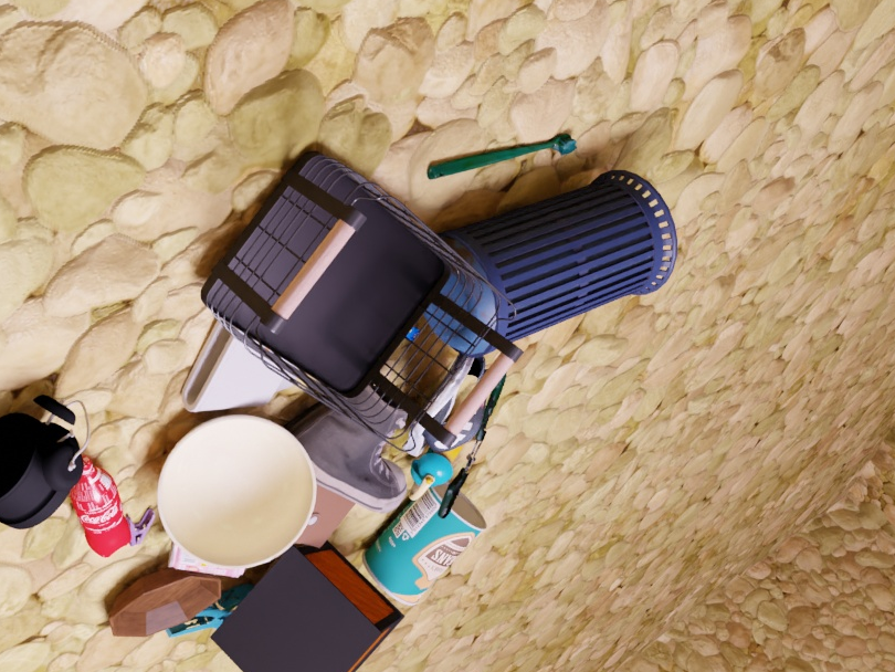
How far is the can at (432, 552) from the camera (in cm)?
136.9
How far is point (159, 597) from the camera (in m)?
1.103
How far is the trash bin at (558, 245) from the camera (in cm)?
104.1
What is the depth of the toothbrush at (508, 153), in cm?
98.7
